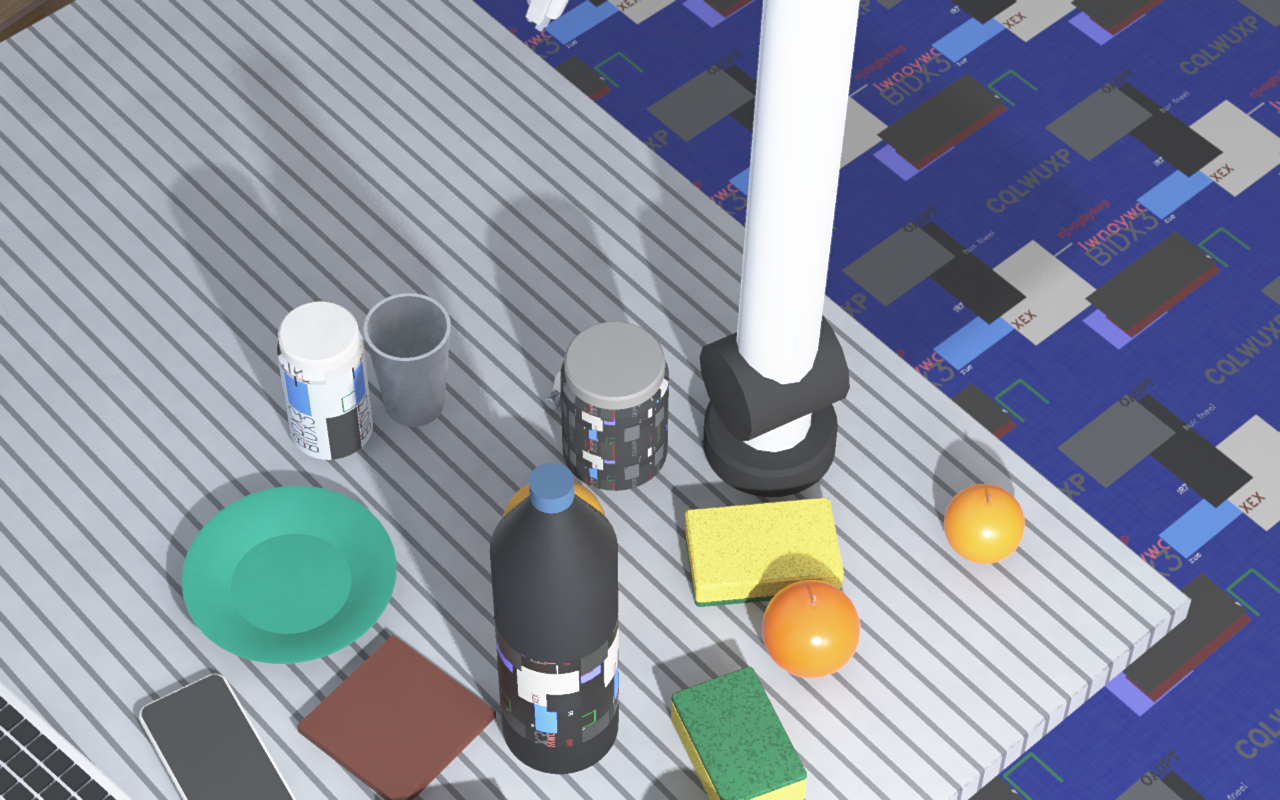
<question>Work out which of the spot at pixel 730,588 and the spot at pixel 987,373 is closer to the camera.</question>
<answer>the spot at pixel 730,588</answer>
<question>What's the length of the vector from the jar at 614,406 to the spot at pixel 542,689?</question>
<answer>0.26 m</answer>
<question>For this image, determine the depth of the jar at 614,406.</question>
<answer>2.12 m</answer>
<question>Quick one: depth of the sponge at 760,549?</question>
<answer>2.14 m</answer>
